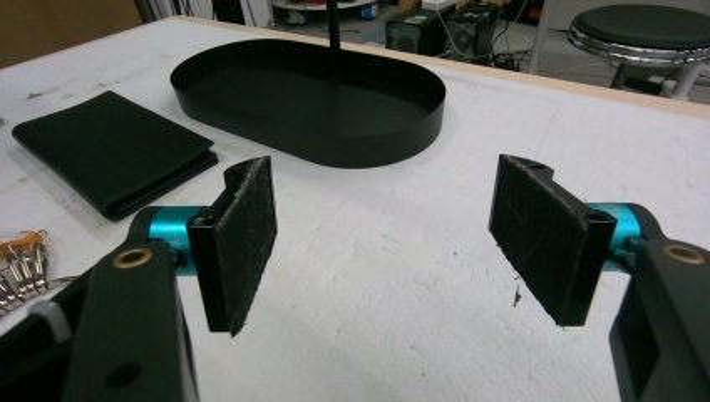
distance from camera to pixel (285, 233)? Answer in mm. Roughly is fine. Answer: 239 millimeters
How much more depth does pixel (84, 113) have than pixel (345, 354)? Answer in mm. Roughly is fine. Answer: 177 millimeters
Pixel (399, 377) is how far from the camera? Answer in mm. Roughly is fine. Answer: 167 millimeters
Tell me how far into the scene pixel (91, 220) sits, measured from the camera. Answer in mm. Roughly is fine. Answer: 260 millimeters
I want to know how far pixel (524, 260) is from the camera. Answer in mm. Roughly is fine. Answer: 95 millimeters
